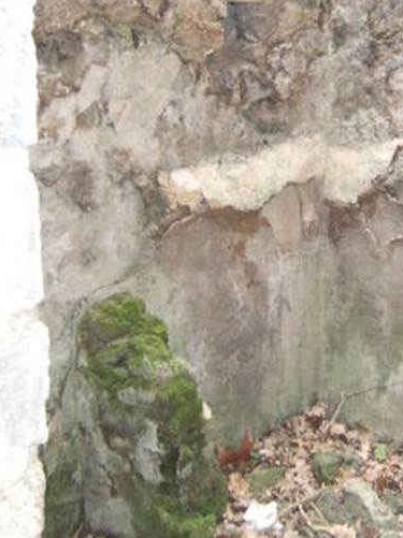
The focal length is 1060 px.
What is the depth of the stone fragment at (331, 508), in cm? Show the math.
Edges: (331, 488), (331, 524)
Physical span ≈ 10.5 cm
Span in pixels = 524 - 488 = 36 px
Depth = focal length * physical span / span in pixels = 1060 * 10.5 / 36 = 309.2 cm
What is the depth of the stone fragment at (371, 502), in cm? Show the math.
Edges: (346, 481), (386, 529)
Physical span ≈ 17.9 cm
Span in pixels = sqrt((386 - 346)^2 + (529 - 481)^2) = 62 px
Depth = focal length * physical span / span in pixels = 1060 * 17.9 / 62 = 306.0 cm
